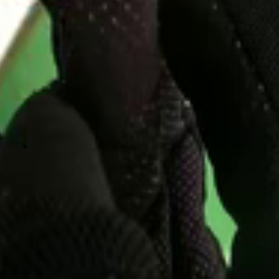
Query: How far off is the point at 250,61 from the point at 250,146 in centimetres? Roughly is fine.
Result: 1 centimetre
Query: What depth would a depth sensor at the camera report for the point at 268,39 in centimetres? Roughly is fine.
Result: 7 centimetres
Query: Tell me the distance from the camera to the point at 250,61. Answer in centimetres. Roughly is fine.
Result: 7 centimetres
